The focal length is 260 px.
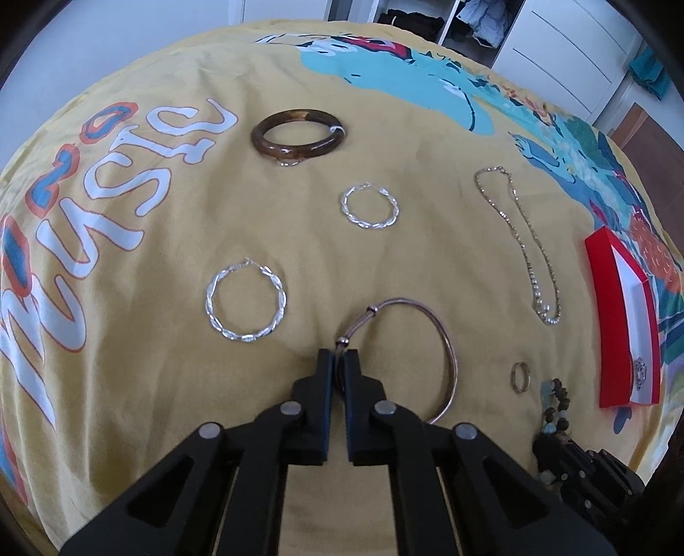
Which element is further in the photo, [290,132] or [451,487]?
[290,132]

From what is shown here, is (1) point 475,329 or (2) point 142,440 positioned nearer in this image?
(2) point 142,440

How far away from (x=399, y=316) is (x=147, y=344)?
0.421 feet

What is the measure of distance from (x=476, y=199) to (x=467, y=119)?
18.4cm

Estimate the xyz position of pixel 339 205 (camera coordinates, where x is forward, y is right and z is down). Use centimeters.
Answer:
(16.1, 0.0, -5.2)

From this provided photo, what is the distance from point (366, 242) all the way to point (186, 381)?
0.121 meters

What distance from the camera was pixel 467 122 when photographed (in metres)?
0.268

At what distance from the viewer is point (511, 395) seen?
126 millimetres

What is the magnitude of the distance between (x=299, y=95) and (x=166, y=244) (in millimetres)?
208

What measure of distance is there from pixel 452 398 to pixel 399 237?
0.328 feet

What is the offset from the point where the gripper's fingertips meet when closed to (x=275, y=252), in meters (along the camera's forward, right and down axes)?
(0.006, -0.033, -0.053)

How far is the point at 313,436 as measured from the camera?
7.0 cm

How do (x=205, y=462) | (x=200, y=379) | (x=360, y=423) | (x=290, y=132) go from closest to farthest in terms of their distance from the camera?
(x=205, y=462), (x=360, y=423), (x=200, y=379), (x=290, y=132)

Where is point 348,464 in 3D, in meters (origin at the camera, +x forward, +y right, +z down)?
(0.096, 0.004, 0.077)

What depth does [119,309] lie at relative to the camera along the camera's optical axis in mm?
98

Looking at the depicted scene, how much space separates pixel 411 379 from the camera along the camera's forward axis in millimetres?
122

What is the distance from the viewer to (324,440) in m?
0.069

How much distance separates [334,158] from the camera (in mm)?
181

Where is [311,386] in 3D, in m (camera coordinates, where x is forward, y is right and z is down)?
(0.092, -0.010, 0.036)

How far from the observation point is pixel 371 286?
14.1 cm

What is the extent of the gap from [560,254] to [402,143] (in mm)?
192

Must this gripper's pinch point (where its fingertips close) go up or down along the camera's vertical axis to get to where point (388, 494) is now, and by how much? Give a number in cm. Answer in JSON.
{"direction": "down", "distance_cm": 5.9}

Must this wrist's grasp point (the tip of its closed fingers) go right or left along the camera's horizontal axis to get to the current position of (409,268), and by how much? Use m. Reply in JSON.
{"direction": "right", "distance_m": 0.042}

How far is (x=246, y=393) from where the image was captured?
101mm

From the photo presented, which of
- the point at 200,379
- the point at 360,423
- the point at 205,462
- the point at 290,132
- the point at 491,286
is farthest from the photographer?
the point at 290,132

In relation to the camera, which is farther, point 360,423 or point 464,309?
point 464,309

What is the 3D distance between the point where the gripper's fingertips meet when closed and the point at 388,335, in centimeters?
2.8
